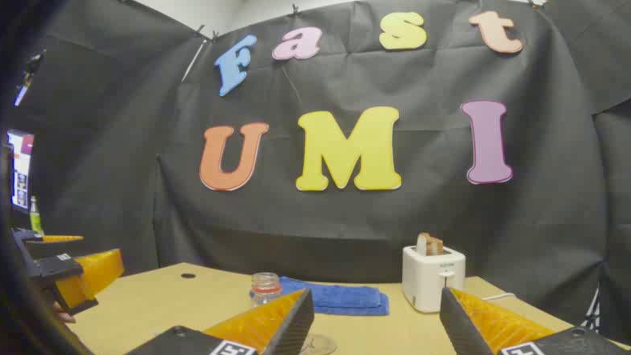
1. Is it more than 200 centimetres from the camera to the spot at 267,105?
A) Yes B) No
B
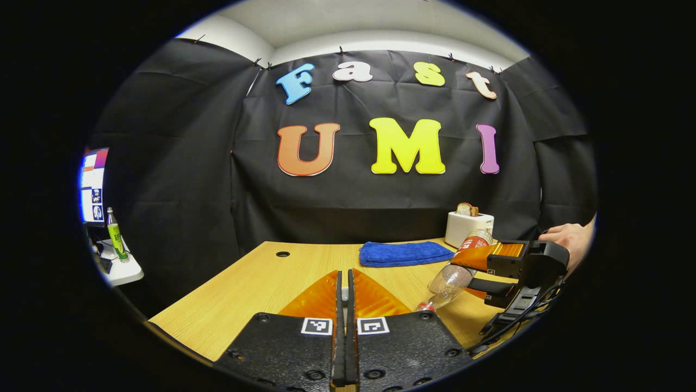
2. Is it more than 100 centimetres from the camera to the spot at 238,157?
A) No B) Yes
A
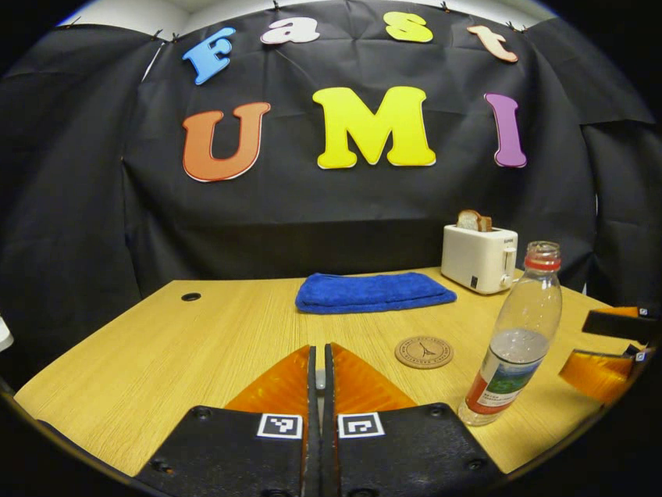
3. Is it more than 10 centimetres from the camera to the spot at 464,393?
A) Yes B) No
A
